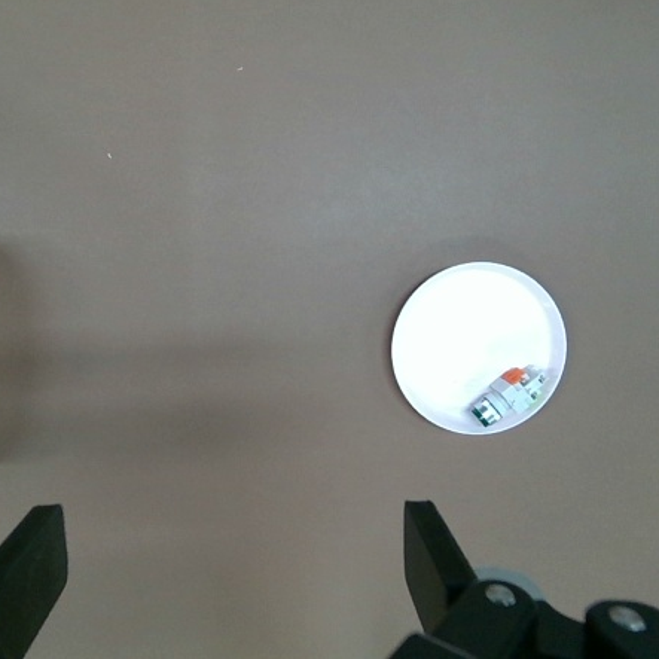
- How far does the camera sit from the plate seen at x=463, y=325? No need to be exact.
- Maybe 62 centimeters.
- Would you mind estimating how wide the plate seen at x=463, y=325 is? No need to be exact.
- I'd say 18 centimeters.
